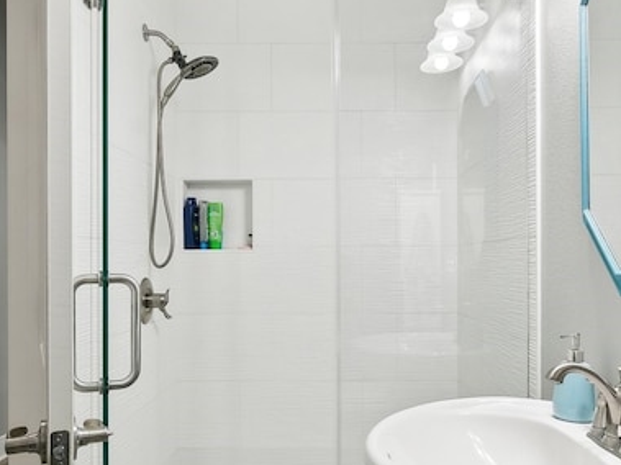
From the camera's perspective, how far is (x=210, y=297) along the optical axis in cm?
238

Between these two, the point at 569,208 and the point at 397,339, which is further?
the point at 397,339

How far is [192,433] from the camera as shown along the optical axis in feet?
7.70

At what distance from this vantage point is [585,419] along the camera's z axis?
1079mm

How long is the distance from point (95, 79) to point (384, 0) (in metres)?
0.91

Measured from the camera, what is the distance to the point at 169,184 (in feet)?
7.72

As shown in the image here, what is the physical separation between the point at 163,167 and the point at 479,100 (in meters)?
1.23

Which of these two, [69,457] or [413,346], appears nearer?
[69,457]

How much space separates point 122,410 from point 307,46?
1.66 meters

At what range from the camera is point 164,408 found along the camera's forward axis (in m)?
2.25

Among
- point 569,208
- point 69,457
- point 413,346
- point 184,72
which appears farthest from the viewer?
point 184,72

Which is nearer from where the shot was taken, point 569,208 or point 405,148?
point 569,208

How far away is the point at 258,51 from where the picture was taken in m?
2.41

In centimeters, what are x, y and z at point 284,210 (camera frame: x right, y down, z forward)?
(-11, -9, 239)

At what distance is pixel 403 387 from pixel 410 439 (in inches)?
20.3

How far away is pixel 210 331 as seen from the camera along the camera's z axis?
2.37 m

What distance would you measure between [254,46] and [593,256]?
172cm

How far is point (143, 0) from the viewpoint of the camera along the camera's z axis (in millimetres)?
2057

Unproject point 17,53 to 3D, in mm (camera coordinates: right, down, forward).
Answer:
(-608, -371, 1171)

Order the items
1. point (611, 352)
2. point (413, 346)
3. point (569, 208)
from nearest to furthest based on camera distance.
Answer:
point (611, 352), point (569, 208), point (413, 346)

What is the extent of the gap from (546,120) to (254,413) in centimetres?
166

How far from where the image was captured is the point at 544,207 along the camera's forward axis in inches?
60.2

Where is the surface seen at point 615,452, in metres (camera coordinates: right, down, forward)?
(0.54, 0.39, 0.89)
